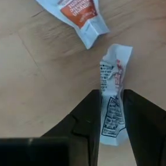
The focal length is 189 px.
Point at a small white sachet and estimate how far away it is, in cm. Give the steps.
Position in the image: (112, 96)
Edge pixels: (111, 145), (116, 44)
Span in pixels = √((116 − 111)² + (145 − 44)²) = 101 px
Physical span ≈ 5.6 cm
Distance = focal length × physical span / span in pixels = 189 × 5.6 / 101 = 10.5 cm
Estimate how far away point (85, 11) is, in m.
0.092
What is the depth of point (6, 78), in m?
0.095
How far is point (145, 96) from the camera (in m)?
0.107
